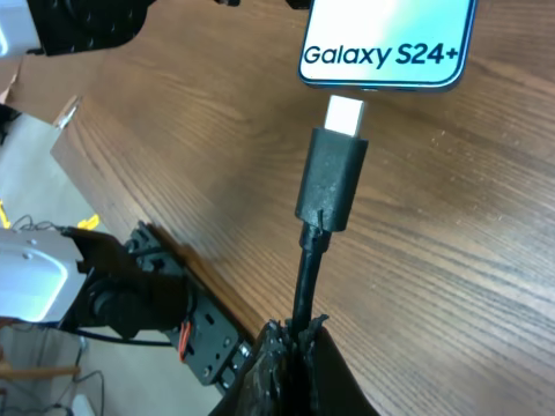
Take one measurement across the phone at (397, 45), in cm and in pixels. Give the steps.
True span ≈ 7.3 cm
Edges: (304, 45), (468, 45)
Span in pixels = 468 − 304 = 164 px
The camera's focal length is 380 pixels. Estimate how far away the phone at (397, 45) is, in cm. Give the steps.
Distance = focal length × true span / span in pixels = 380 × 7.3 / 164 = 16.9 cm
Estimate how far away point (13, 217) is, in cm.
281.9
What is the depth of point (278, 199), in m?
0.443
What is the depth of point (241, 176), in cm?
48.3
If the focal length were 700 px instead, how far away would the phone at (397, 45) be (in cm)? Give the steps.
Distance = focal length × true span / span in pixels = 700 × 7.3 / 164 = 31.2 cm
